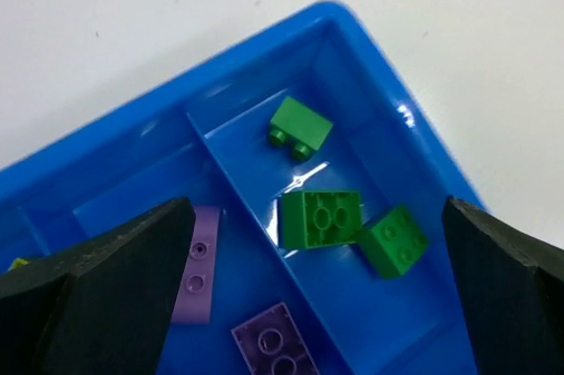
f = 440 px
1. Which vertical direction in the frame gets the purple brick at pixel (273, 349) over to the green brick at pixel (315, 218)?
Up
2. From the camera's perspective, does the purple brick at pixel (273, 349) sit right or left of the hand?
Left
3. If the gripper travels 0.02 m the way it's pointing, do its fingertips pass the point level with the green brick at pixel (315, 218)? Return a boolean.
False
